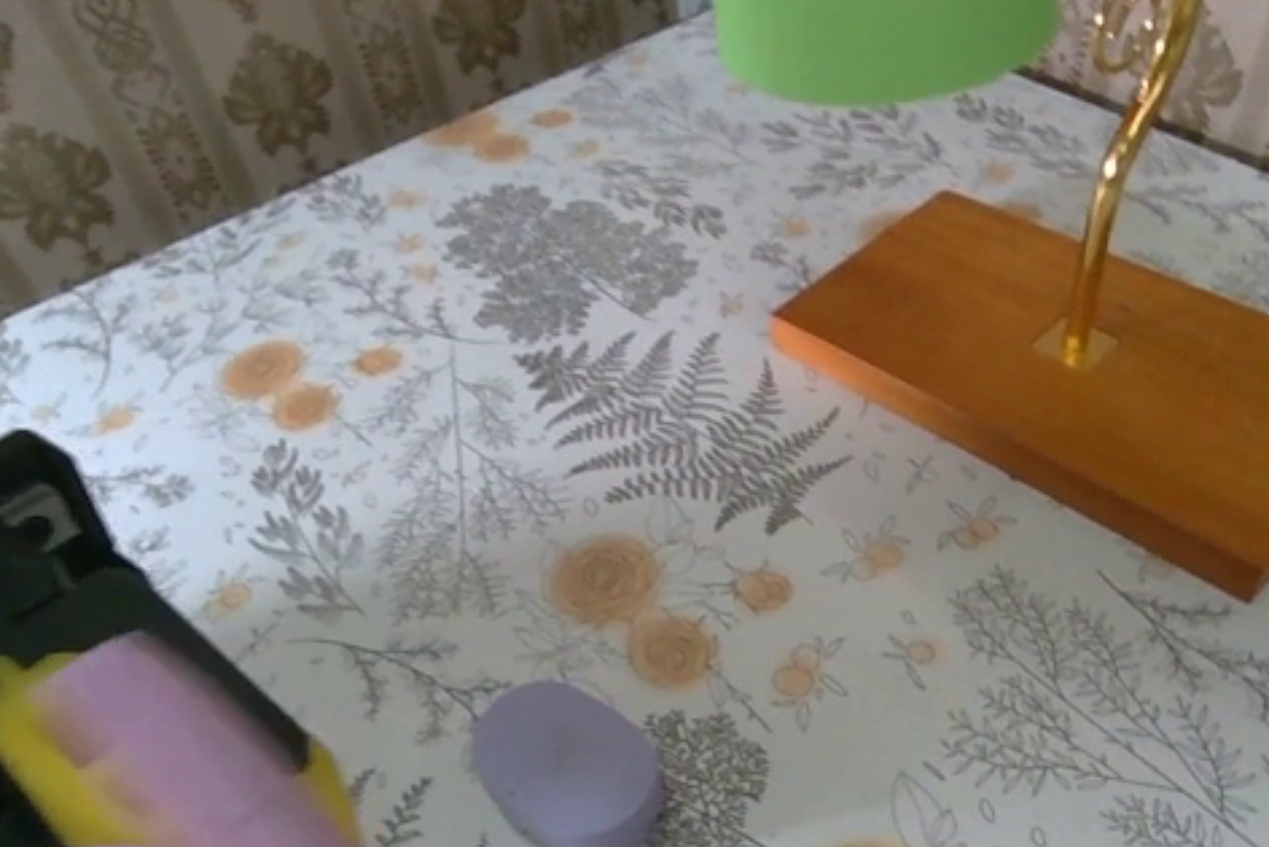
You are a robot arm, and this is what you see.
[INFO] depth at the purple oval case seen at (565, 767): 298 mm
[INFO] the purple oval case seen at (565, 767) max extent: 60 mm
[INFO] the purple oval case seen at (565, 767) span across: 42 mm
